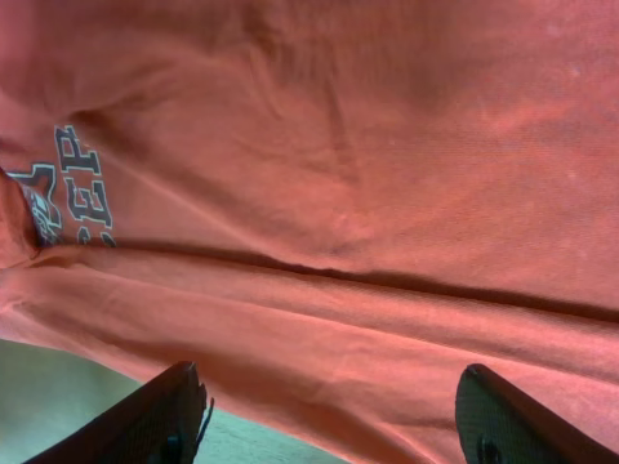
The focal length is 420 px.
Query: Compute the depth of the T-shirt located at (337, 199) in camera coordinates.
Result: 198 mm
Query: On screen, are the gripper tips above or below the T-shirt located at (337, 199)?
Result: below
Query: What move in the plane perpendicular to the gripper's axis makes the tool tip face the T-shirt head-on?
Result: 3 mm to the right, then 2 mm up
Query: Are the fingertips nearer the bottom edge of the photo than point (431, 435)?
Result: no
